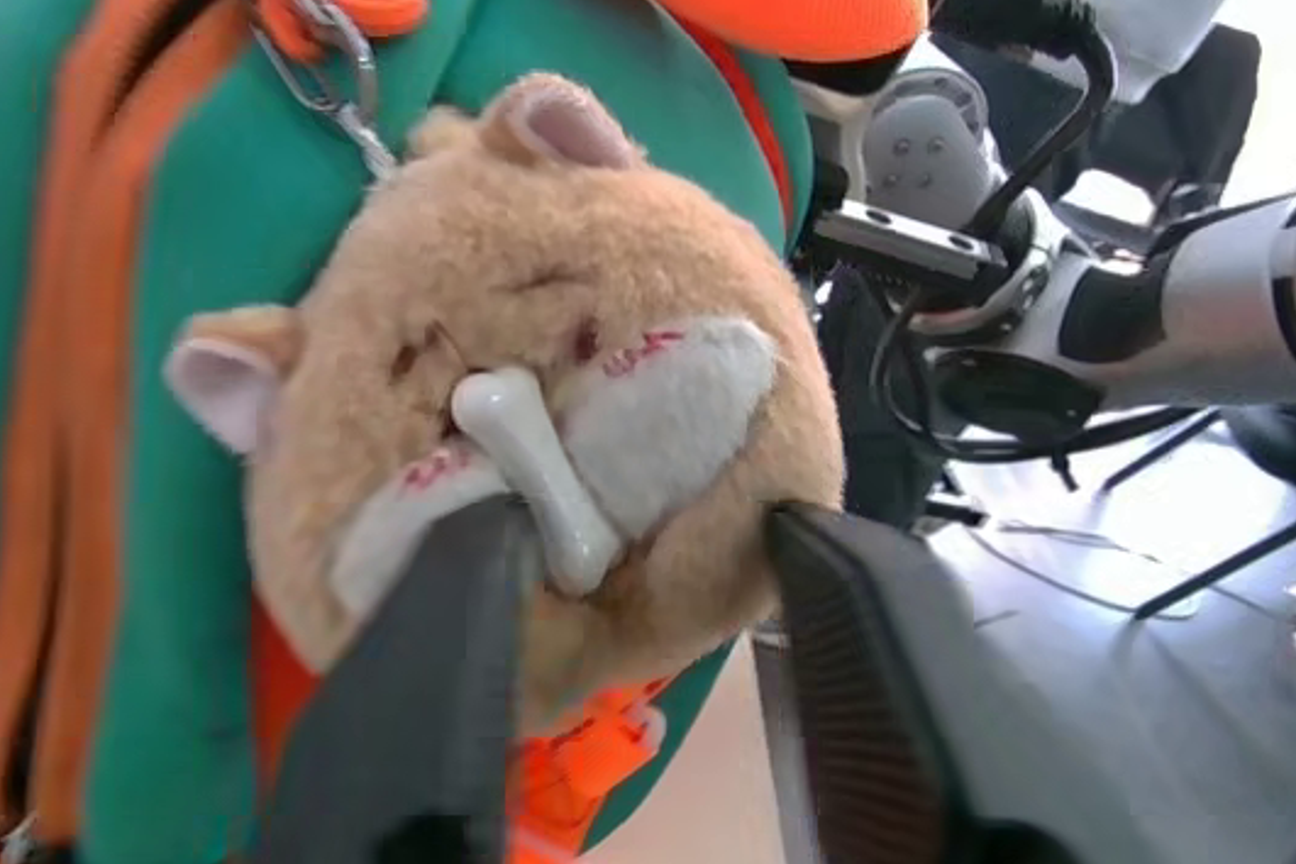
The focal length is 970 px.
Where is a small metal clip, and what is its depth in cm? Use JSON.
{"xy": [311, 15], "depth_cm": 12.1}
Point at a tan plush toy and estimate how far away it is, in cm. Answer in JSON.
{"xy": [508, 440], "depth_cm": 9.9}
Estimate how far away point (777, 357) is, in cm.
10.3
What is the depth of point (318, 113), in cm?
12.2
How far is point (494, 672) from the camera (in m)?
0.068
